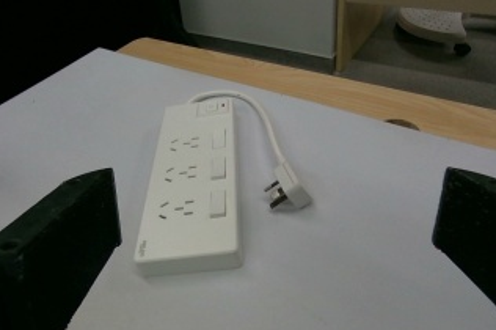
If a level laser beam moves downward across the image from its top, which of the socket or the plug does it cross first?
=> the plug
If the arm carries something sideways from the plug to the socket, which direction does it move across the picture, left or right?
=> left
Suppose a detector swapped the horizontal pixel positions of the socket and the plug, with x growing rightward. Would the x-value it gives the plug be too small or too large?
=> too small
If this picture were rotated 90 degrees clockwise, which of the socket or the plug would be further left?
=> the socket
